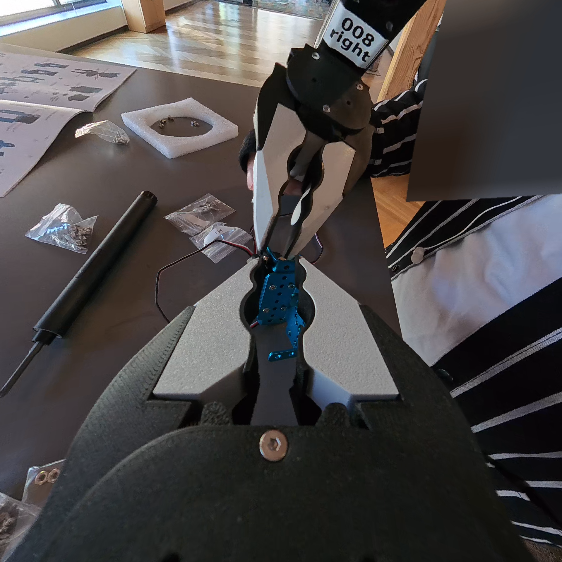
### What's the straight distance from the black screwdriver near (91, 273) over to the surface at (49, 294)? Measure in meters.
0.036 meters

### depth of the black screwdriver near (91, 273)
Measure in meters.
0.183 meters

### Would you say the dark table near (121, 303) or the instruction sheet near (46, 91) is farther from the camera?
the instruction sheet

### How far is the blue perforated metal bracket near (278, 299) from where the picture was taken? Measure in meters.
0.163 meters

